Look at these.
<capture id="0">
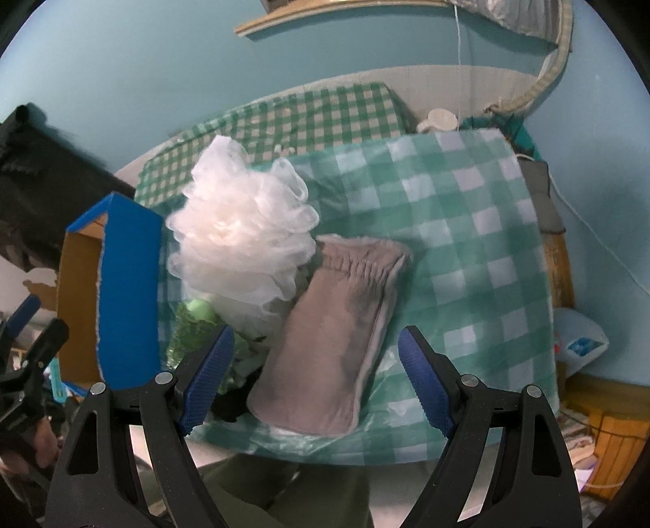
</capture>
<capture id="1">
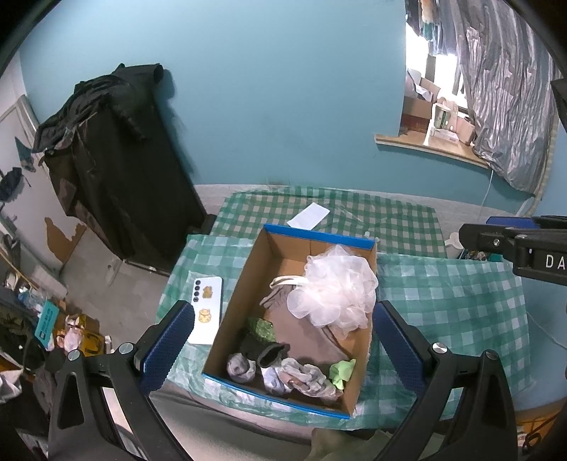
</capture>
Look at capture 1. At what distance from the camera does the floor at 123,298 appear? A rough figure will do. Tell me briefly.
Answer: Somewhere near 125 cm.
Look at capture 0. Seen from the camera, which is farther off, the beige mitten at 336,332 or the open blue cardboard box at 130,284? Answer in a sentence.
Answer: The open blue cardboard box is more distant.
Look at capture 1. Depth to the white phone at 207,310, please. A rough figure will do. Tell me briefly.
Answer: About 44 cm.
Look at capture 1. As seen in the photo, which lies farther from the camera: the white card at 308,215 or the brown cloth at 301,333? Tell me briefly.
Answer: The white card.
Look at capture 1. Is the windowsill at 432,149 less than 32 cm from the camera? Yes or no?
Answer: No.
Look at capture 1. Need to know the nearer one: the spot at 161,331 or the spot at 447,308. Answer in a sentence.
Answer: The spot at 161,331 sits closer.
